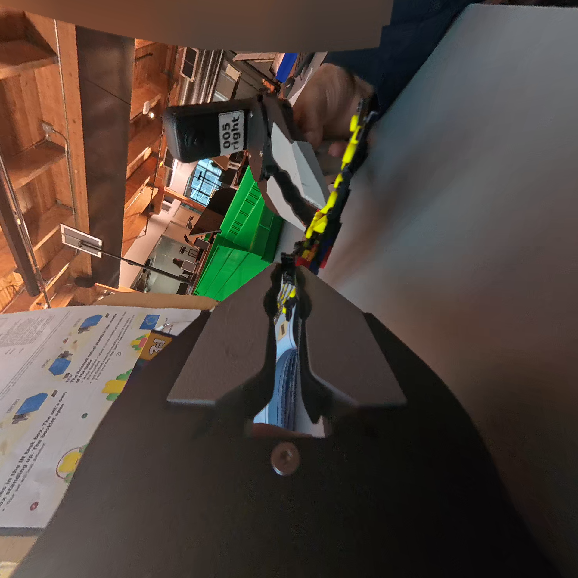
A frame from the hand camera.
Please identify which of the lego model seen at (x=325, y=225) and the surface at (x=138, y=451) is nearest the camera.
the surface at (x=138, y=451)

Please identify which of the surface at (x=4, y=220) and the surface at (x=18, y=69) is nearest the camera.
the surface at (x=18, y=69)

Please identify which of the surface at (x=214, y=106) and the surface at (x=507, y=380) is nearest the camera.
the surface at (x=507, y=380)

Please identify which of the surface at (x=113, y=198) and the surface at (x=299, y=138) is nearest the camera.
the surface at (x=299, y=138)

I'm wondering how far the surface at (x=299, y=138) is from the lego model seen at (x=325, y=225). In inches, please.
~3.8 in

